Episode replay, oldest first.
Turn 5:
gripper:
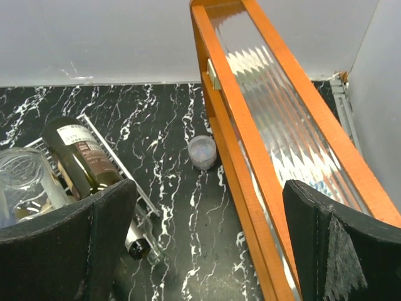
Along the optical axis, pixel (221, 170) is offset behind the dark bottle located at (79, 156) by 16 cm.
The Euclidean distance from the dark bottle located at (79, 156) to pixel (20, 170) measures 9 cm.
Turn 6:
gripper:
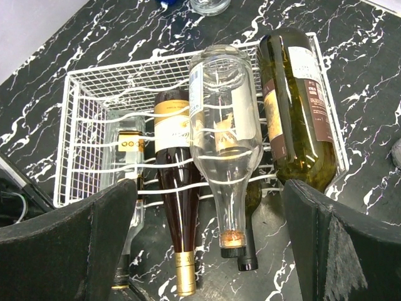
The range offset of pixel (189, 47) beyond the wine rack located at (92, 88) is 12 cm.
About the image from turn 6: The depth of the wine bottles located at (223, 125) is 32 cm.
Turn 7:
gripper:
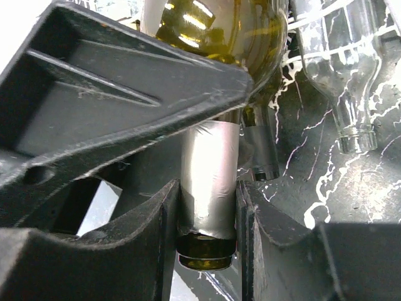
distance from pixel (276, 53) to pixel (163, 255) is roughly 11 cm
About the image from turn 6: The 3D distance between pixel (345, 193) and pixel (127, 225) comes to 40 cm.
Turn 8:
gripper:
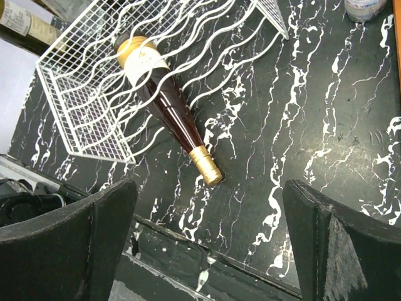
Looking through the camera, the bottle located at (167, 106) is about 46 cm away.
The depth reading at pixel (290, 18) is 45 cm.
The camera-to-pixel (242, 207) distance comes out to 44 cm.
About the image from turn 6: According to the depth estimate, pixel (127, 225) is 14 cm from the camera.
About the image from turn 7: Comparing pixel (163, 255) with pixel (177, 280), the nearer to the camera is pixel (163, 255).
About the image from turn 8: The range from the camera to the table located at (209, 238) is 46 cm.
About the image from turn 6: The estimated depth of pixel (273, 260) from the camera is 42 cm.
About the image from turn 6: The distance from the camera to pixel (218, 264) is 43 cm.
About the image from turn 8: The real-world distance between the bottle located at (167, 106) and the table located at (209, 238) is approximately 23 cm.
